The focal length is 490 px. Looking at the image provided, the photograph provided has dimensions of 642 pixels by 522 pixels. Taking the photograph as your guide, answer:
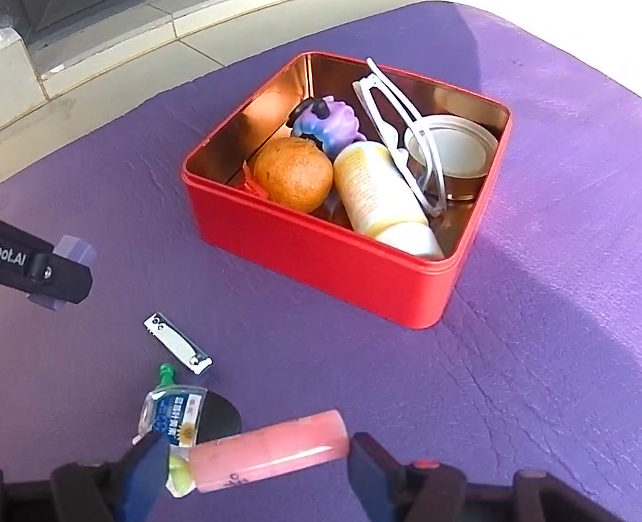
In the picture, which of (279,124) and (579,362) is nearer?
(579,362)

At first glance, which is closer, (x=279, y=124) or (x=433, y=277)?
(x=433, y=277)

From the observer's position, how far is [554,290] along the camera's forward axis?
1.036ft

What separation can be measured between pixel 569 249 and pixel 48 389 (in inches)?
15.00

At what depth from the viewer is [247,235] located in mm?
313

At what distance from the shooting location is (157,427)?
0.230m

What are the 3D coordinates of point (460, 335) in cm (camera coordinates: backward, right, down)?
(-29.5, 8.7, 4.4)

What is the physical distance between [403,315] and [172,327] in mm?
142

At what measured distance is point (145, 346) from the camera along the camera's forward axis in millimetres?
292

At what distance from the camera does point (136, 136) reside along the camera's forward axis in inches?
17.04

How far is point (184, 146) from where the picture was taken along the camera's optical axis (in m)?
0.418

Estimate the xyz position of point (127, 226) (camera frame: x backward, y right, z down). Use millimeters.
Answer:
(-358, -148, -29)

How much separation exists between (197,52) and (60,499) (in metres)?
0.607

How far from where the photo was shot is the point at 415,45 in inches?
21.14

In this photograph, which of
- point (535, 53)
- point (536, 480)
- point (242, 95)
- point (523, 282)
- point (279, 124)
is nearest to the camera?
point (536, 480)

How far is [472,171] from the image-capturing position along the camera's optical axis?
1.138ft

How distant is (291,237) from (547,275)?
183 mm

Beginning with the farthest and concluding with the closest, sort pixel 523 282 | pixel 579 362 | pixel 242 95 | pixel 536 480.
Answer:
pixel 242 95 → pixel 523 282 → pixel 579 362 → pixel 536 480

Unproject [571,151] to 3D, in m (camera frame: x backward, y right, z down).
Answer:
(-0.415, 0.238, -0.109)

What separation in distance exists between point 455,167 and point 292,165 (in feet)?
0.408

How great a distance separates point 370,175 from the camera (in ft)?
1.006

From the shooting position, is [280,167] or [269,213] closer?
[269,213]

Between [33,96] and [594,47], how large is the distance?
0.793 metres
